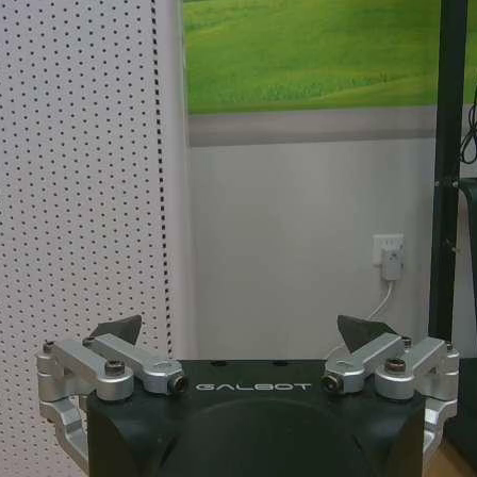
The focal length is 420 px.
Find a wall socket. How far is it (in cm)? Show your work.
Pixel: (383, 242)
Opposite edges: (373, 250), (403, 250)
Size in the image = 403 − 373 = 30 px
True size ≈ 8.0 cm
Distance from the camera = focal length × true size ÷ size in the image = 420 × 8.0 ÷ 30 = 112.0 cm
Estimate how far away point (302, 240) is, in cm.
116.1
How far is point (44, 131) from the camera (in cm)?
60.5
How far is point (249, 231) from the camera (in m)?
1.159
